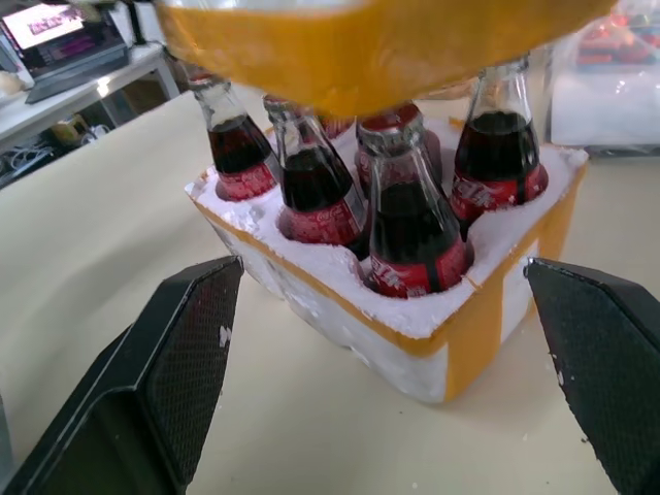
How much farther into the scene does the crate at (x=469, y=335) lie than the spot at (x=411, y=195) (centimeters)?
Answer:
2.8 cm
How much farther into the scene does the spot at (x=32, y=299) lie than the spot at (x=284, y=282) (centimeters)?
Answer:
15.8 cm
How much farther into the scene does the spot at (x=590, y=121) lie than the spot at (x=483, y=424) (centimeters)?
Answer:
14.1 cm
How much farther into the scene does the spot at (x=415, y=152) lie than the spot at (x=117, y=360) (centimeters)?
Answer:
10.6 cm
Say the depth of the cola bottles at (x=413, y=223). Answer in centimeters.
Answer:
18.0 cm
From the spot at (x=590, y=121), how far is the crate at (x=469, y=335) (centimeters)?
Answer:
28.9 cm
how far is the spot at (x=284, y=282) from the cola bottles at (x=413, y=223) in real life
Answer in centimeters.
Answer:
12.6 cm
